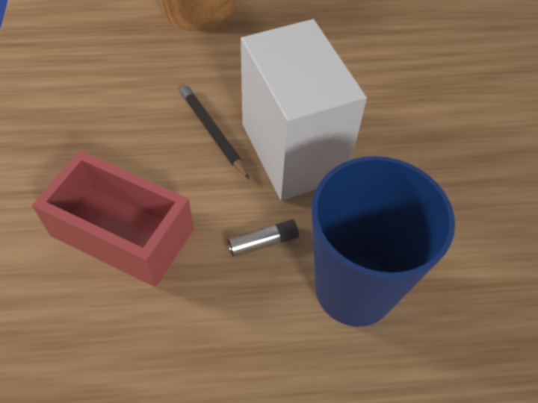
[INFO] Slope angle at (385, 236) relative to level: 83 deg
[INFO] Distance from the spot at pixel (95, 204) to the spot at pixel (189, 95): 12.6 centimeters
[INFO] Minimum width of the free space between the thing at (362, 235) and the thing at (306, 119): 4.8 centimeters
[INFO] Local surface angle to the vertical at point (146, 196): 0 deg
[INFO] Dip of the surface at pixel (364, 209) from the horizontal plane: 83 deg
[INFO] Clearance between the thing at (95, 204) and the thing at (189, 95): 5.8 centimeters
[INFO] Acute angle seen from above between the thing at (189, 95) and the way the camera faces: 34 deg
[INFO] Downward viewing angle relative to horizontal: 57 deg
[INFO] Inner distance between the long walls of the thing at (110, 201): 3.9 centimeters
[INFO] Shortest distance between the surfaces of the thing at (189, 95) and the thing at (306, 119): 1.5 centimeters
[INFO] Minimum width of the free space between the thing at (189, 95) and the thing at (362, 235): 8.8 centimeters
